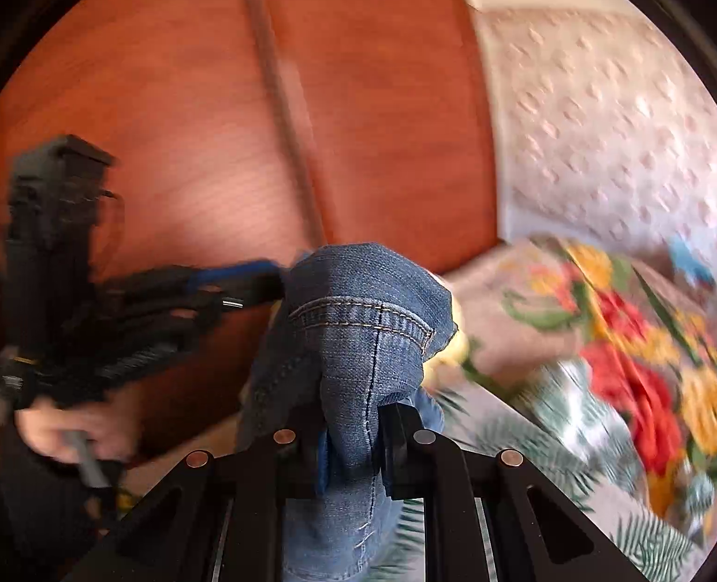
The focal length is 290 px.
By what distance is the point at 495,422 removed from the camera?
0.920 ft

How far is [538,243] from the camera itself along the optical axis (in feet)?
3.162

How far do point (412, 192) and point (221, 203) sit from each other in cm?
49.0

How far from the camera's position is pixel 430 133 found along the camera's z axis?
2.328ft

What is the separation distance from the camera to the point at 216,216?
1.779 ft

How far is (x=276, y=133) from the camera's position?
0.536 metres

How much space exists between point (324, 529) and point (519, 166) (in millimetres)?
2034

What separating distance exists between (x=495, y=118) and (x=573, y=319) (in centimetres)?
73.1

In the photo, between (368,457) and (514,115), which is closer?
(368,457)

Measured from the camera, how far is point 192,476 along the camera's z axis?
56mm

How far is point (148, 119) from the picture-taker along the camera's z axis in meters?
0.385

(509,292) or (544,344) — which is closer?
(544,344)

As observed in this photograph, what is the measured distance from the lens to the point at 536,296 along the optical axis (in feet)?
2.361

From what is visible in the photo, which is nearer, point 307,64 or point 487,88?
point 307,64

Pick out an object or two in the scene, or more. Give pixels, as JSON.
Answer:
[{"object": "blue jeans", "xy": [360, 327]}]

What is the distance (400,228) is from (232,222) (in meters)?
0.437

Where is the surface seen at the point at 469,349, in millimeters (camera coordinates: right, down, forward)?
(253, 130, 614)

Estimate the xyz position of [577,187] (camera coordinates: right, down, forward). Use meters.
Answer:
(1.283, -0.631, 1.257)
